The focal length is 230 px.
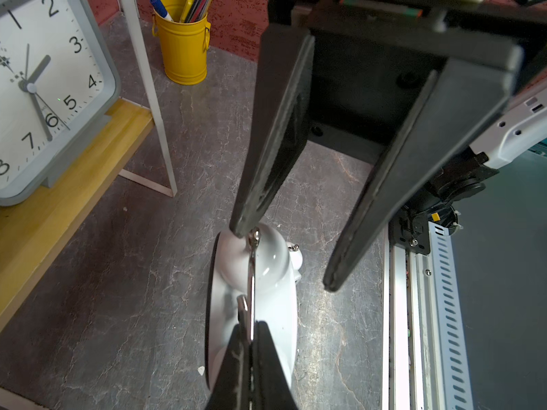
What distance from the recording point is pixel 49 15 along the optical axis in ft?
0.49

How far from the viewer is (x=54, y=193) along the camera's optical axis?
0.17m

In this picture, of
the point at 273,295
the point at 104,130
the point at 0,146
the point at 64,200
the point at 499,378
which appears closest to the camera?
the point at 273,295

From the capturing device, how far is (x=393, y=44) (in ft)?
0.28

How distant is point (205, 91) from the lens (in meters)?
0.49

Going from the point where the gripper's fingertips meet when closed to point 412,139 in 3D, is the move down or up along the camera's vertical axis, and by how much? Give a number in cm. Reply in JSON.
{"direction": "up", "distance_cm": 7.0}

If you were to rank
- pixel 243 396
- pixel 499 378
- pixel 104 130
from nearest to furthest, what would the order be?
pixel 243 396, pixel 104 130, pixel 499 378

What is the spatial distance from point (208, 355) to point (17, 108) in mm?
204

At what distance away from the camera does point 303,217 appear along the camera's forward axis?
415 mm

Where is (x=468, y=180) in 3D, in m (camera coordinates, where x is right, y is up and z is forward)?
(0.268, 0.031, 0.348)

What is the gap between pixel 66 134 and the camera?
0.601 ft

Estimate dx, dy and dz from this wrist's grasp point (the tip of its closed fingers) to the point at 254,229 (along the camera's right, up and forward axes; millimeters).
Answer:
(0, 39, 15)

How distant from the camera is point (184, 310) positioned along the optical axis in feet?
0.99

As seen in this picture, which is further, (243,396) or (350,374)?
(350,374)

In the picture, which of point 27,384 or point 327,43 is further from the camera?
point 27,384

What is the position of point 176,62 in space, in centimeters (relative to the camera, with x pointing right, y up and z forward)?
(-19.9, 27.1, 44.7)

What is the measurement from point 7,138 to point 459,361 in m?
0.57

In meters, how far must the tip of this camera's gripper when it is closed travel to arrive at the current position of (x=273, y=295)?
0.02

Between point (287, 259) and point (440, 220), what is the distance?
0.49m

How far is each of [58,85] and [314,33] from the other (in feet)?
0.68

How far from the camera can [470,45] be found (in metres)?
0.08

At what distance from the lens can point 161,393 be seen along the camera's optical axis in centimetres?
26.0

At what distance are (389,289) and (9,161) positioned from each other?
479 millimetres

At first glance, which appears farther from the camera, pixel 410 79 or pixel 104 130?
pixel 104 130

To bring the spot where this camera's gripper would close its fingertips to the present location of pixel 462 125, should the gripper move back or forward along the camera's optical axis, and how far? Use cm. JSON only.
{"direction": "back", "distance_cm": 1.8}

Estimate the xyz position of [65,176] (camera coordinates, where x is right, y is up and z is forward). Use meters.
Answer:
(-0.181, 0.023, 0.181)

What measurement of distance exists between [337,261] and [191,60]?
19.84 inches
